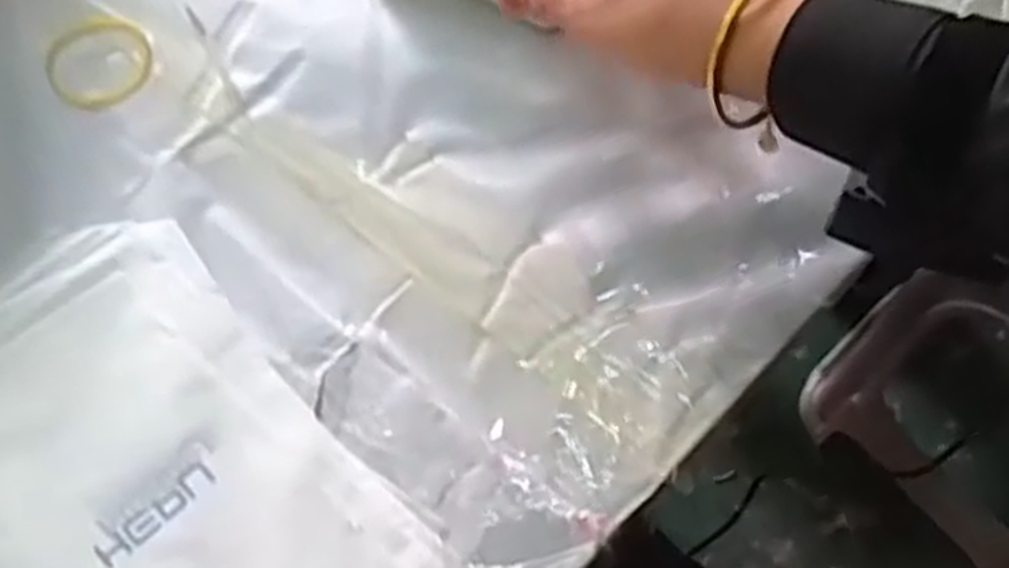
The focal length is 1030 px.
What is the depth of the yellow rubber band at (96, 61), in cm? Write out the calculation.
Endpoints: (44, 62), (156, 62)
Physical span ≈ 5.1 cm
Span in the image = 156 - 44 = 112 px
Depth = focal length * physical span / span in the image = 1030 * 5.1 / 112 = 46.9 cm
